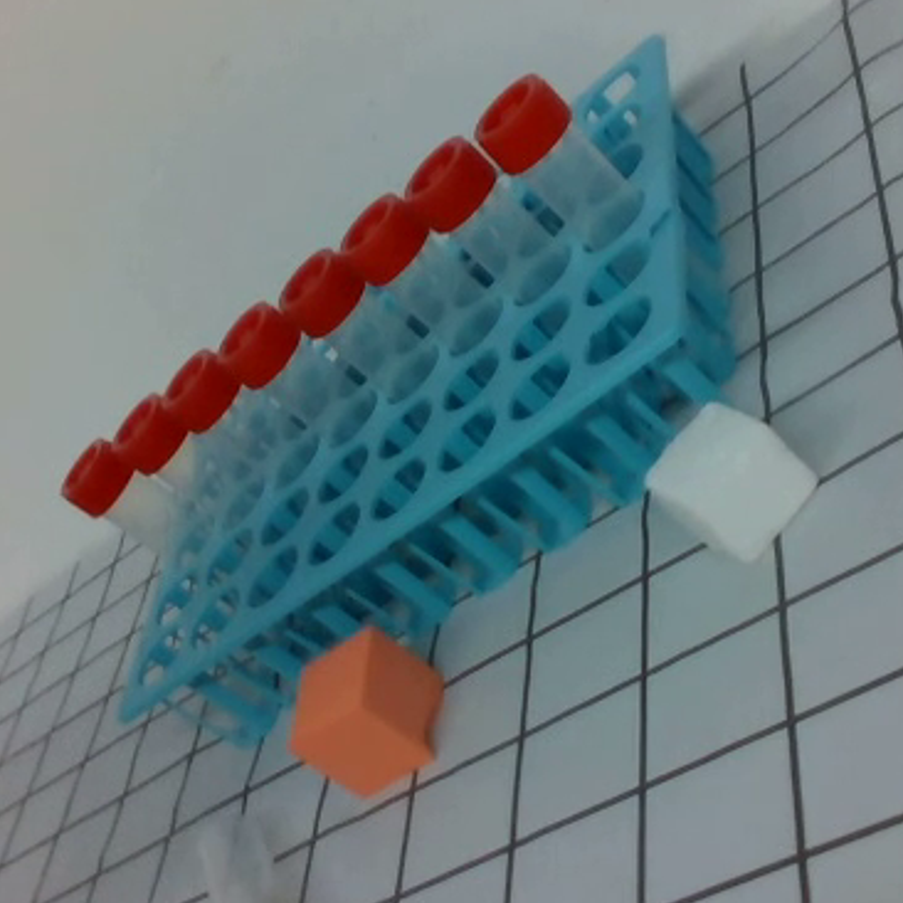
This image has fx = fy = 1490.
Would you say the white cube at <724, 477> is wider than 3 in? No
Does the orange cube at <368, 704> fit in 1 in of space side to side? No
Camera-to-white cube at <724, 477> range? 16.5 in
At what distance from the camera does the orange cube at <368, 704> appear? 18.5 in
